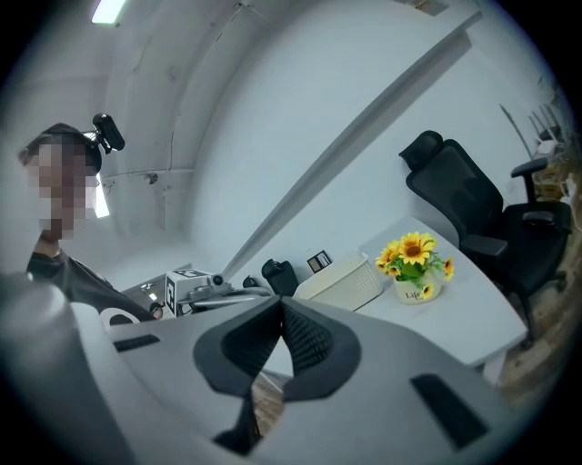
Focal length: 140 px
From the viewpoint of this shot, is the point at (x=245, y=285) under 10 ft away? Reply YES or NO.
YES
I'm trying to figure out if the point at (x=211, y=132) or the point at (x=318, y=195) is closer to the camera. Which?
Of the two, the point at (x=211, y=132) and the point at (x=318, y=195), the one nearest the camera is the point at (x=318, y=195).
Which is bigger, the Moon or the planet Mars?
Mars is bigger than the Moon.
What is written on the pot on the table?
The pot has the word "Life" on it.
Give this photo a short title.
Gripper facing an office table with sunflowers
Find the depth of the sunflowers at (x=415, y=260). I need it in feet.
The distance between the lens and the sunflowers at (x=415, y=260) is 0.7 ft.
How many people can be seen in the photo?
There is one person in the photo.
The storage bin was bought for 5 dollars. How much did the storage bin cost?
The storage bin cost 5 dollars.
